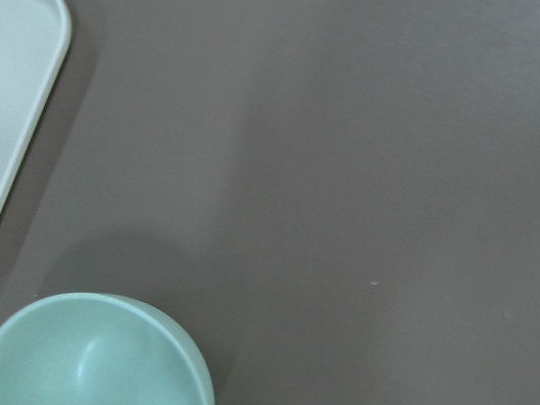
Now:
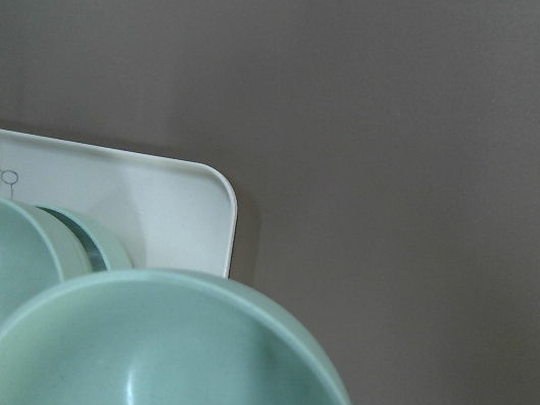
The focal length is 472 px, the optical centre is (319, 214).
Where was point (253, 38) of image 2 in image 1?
out of view
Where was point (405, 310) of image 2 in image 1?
[245, 206]
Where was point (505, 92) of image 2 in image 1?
out of view
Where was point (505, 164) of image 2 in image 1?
[394, 71]
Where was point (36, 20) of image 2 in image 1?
out of view
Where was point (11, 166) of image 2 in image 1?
out of view
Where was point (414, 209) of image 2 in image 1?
[286, 95]
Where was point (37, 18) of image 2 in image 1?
out of view
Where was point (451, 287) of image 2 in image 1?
[301, 191]
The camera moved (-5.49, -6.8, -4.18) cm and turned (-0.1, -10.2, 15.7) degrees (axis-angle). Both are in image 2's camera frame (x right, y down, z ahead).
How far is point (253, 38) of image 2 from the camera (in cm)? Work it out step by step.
In image 1: out of view, so can't triangulate
Estimated depth ≈ 35.4 cm
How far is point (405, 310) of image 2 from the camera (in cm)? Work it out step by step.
In image 1: (245, 206)
Lens distortion: small
Corrected for the turn = (245, 206) rotated by (0.1, 10.2, -15.7) degrees = (329, 214)
Disparity in y = 214 - 310 = -96 px
Pixels from centre = 214 - 214 = 0 px
Depth = (focal length * move down - pixels from centre * move ahead) / disparity = (472 * (-6.8) - 0 * (-4.18)) / (-96) = (-3209.6 - 0) / (-96) = -3209.6 / (-96) = 33.4 cm
